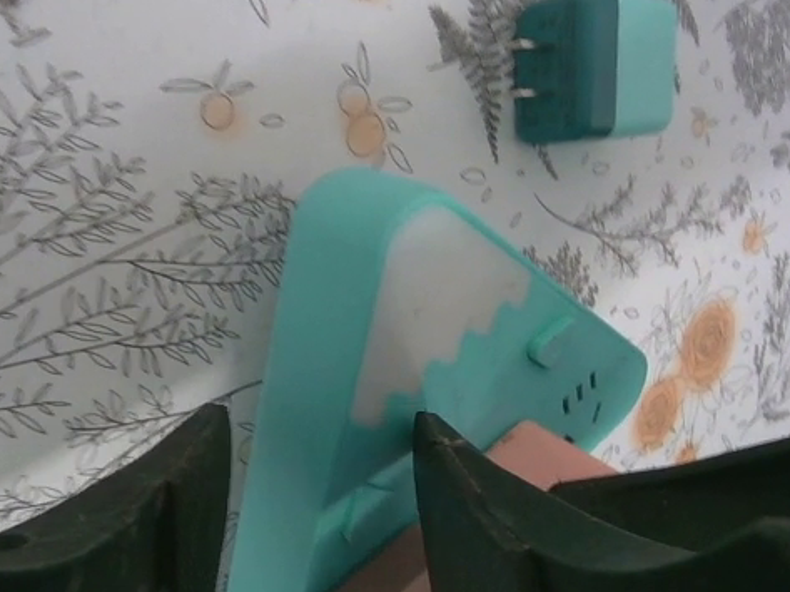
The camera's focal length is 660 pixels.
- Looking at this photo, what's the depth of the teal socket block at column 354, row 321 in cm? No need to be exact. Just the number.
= 13
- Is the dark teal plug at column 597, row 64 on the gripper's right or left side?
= right
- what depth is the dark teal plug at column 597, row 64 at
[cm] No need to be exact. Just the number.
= 18
